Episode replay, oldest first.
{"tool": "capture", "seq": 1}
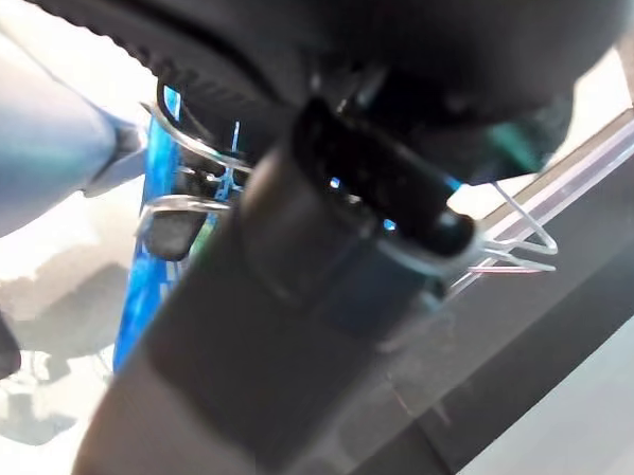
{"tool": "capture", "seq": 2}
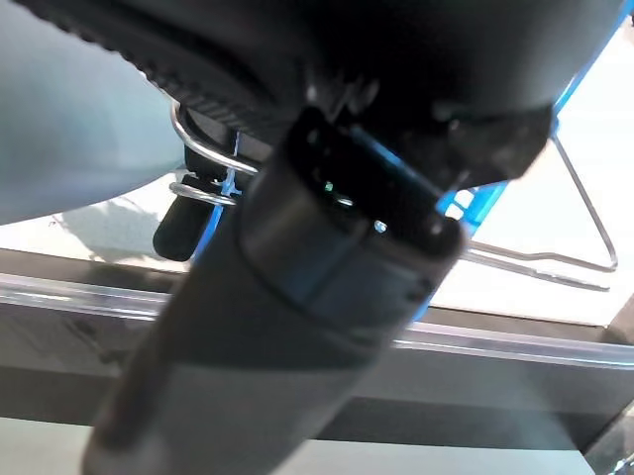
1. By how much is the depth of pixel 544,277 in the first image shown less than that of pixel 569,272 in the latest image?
111 millimeters
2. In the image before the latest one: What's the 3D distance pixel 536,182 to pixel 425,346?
389 millimeters
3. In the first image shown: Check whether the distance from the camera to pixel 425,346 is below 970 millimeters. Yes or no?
yes
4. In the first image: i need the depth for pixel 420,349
421 millimeters
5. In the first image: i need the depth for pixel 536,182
577 millimeters
